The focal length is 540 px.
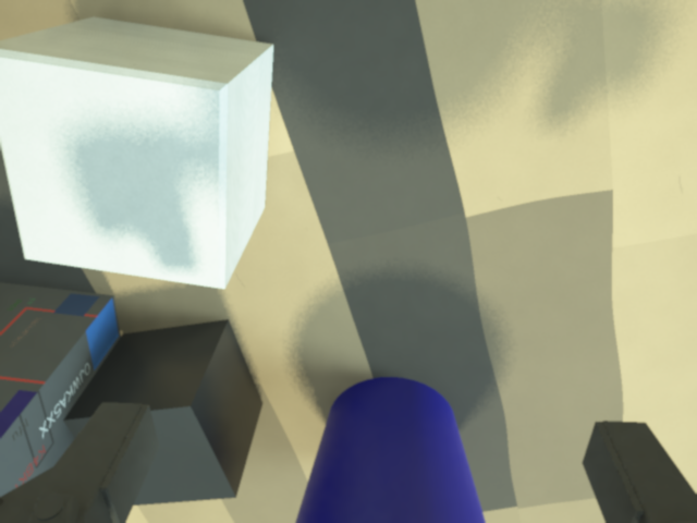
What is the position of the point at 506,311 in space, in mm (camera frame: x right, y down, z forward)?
(65, 20, 219)

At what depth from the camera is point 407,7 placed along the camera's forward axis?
0.165 metres

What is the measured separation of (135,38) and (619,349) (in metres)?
0.213

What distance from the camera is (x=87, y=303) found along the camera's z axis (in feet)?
0.731

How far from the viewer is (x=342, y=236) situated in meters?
0.207

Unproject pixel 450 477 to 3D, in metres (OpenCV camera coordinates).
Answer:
(0.037, 0.079, 0.197)

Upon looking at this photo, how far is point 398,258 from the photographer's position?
210 millimetres

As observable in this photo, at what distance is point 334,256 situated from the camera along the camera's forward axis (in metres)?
0.212

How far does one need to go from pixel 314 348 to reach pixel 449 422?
66mm

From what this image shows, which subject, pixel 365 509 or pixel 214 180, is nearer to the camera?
pixel 214 180

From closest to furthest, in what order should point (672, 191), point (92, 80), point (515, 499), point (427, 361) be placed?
1. point (92, 80)
2. point (672, 191)
3. point (427, 361)
4. point (515, 499)

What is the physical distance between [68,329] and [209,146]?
120mm

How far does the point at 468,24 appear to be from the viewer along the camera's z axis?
6.53 inches

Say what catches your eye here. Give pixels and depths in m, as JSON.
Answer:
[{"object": "block", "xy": [136, 147], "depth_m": 0.133}]

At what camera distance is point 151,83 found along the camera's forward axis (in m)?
0.124

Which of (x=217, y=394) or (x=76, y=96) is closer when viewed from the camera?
(x=76, y=96)

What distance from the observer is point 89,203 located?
0.465 feet

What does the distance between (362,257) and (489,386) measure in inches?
3.40
